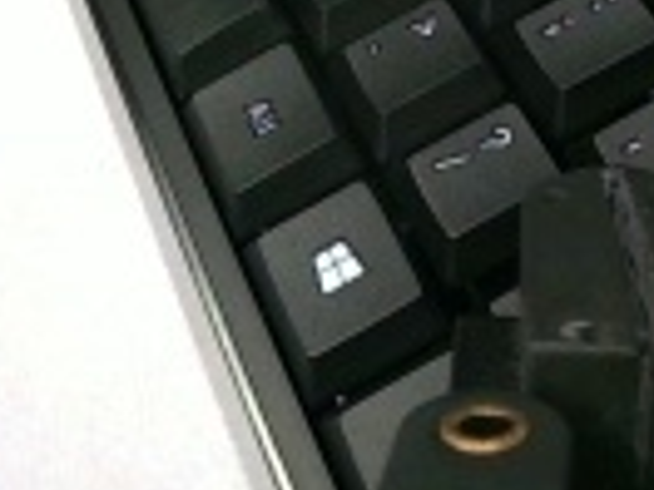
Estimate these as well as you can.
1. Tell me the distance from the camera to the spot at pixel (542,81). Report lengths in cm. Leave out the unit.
12.4
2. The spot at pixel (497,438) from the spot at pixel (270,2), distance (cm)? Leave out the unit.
9.0
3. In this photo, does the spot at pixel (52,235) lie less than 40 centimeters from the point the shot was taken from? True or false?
true
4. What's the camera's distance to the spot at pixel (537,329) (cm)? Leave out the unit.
7.4
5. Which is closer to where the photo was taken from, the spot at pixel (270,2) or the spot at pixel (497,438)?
spot at pixel (497,438)
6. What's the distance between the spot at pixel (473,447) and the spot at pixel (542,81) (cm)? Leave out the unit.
6.7
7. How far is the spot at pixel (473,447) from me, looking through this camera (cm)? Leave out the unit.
6.7
